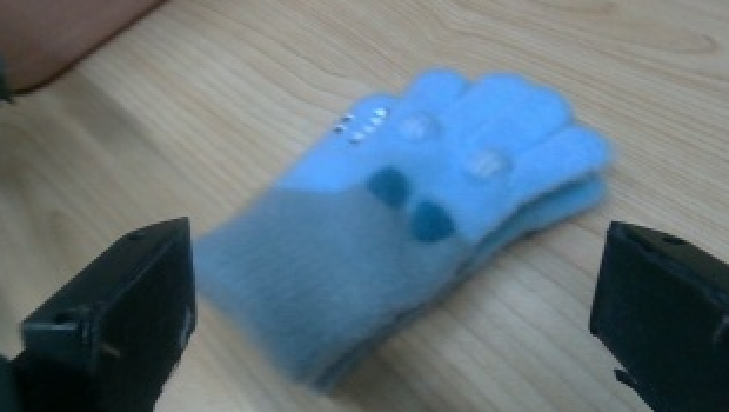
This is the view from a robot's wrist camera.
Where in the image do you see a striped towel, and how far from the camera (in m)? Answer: I don't see a striped towel.
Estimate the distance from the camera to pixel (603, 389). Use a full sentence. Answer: The distance between the camera and pixel (603, 389) comes out to 0.141m.
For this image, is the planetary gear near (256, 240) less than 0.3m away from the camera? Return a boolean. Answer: I can't spot any planetary gear.
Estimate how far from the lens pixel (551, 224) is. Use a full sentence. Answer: The distance between the lens and pixel (551, 224) is 0.171m.
